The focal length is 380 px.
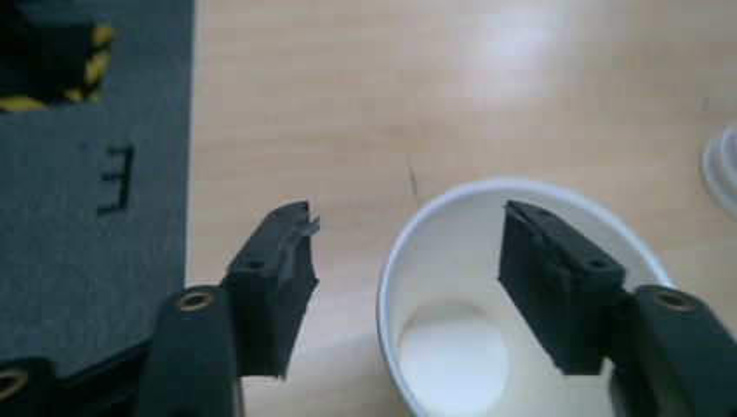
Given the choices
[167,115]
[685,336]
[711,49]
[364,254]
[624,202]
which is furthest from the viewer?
[167,115]

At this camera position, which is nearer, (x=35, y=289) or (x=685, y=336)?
(x=685, y=336)

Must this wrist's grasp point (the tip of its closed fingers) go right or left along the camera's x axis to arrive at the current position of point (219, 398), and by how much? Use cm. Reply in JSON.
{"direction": "left", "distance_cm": 2.8}

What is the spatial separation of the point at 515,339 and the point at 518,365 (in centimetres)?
1.3

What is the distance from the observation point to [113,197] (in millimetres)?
953

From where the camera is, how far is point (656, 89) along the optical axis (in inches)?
12.21

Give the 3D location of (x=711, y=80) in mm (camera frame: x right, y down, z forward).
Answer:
(289, -108, 316)

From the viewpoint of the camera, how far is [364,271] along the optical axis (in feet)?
0.748

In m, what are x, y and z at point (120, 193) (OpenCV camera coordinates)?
(-0.635, -0.039, 0.958)

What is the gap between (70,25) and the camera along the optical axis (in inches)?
48.18

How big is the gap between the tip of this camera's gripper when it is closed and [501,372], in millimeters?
131

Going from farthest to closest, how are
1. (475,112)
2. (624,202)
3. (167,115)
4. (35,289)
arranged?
(167,115), (35,289), (475,112), (624,202)

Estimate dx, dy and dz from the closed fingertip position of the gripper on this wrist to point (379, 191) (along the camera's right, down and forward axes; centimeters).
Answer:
(-0.2, -1.9, 14.1)

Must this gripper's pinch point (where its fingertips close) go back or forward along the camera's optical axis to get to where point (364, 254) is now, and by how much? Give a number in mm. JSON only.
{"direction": "forward", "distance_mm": 119}

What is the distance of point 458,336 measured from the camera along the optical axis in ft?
0.687

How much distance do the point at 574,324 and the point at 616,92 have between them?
0.310 metres

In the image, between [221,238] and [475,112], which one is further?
[475,112]

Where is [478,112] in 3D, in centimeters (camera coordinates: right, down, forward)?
(8.5, -7.5, 29.2)

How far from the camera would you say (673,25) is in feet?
1.152

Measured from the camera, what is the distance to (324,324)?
21.3 centimetres

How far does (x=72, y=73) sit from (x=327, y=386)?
1379 millimetres

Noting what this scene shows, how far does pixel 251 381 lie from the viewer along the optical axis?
198 mm

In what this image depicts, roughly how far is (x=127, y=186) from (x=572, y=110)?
1032mm

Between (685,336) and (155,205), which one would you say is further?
(155,205)

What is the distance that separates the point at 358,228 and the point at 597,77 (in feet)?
0.803

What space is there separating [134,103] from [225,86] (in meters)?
1.004

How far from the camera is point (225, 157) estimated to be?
26.3cm
